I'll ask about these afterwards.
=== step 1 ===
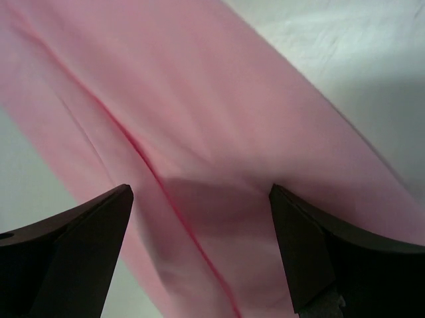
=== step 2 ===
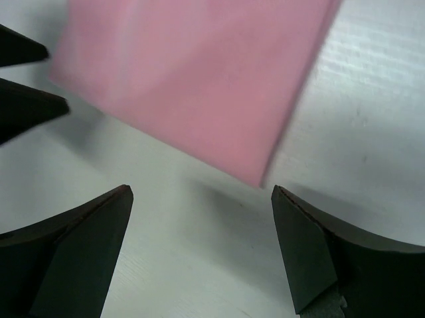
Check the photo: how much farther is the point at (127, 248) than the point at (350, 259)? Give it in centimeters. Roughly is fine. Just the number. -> 21
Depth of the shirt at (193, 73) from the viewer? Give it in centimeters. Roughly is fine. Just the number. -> 20
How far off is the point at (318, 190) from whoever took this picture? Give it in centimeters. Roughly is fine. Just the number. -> 17
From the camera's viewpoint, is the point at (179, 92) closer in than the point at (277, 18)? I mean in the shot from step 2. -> No.
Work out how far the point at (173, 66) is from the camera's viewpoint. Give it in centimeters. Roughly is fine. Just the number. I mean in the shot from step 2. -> 20
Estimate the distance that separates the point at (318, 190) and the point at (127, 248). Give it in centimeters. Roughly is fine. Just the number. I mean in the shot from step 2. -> 20
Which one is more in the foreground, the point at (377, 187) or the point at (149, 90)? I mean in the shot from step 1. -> point at (377, 187)
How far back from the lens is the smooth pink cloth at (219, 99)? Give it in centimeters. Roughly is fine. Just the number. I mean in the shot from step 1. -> 15
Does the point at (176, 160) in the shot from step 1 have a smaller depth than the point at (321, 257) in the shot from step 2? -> No.
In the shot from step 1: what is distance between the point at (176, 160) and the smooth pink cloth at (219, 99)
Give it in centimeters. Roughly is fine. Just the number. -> 5
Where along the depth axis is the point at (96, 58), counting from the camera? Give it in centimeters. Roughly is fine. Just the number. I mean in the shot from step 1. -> 18
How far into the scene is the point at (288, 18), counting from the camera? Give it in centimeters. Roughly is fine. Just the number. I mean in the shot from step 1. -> 12
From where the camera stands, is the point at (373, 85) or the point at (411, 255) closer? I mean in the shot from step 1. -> point at (411, 255)
